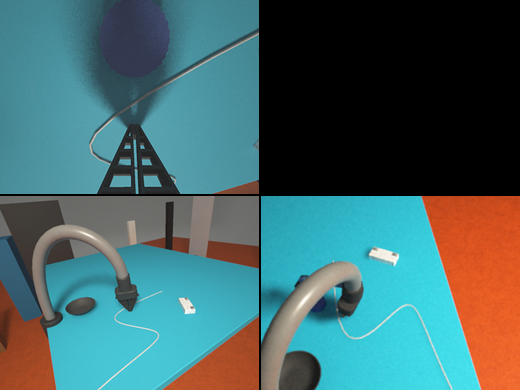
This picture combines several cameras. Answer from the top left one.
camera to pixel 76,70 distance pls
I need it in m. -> roughly 0.105 metres
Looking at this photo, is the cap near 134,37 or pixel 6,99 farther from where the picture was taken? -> pixel 6,99
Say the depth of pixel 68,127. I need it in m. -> roughly 0.138 metres
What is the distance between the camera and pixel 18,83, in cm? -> roughly 10.8 centimetres
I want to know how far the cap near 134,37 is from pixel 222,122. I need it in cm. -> roughly 17.7 centimetres
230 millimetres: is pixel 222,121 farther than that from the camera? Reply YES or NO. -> NO
